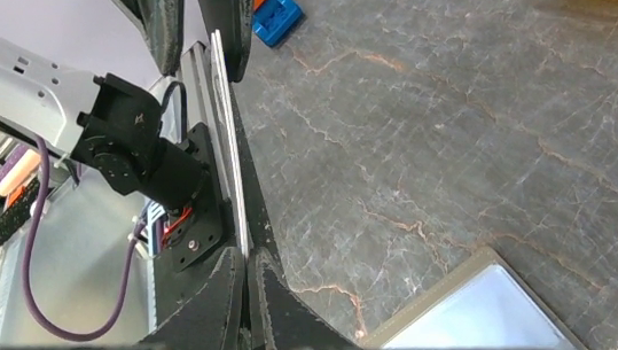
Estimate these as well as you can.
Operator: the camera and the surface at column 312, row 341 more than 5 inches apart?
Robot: No.
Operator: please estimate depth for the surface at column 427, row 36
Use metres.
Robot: ~0.438 metres.
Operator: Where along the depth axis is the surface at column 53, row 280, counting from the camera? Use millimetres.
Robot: ~658 millimetres.
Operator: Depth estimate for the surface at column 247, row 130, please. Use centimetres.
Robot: ~54.1 centimetres.
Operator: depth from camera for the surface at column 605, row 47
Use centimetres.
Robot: ~33.0 centimetres.
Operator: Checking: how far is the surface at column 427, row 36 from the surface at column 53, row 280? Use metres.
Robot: ~0.575 metres.
